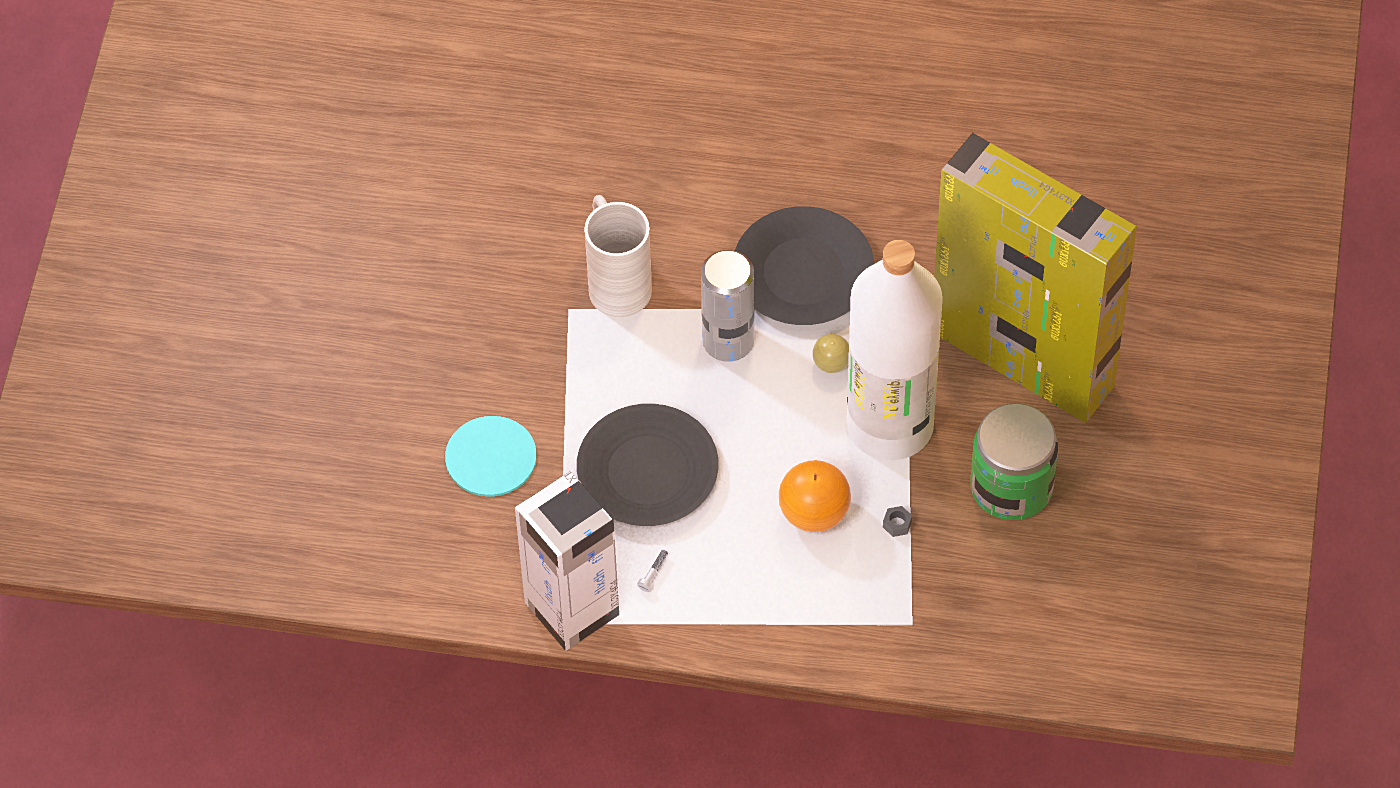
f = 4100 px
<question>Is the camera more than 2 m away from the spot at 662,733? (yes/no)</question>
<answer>yes</answer>
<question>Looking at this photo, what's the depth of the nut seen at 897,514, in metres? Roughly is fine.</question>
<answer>About 4.1 m.</answer>
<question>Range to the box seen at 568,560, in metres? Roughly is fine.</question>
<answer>3.9 m from the camera.</answer>
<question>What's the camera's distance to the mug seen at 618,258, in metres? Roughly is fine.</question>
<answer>The depth is 4.1 m.</answer>
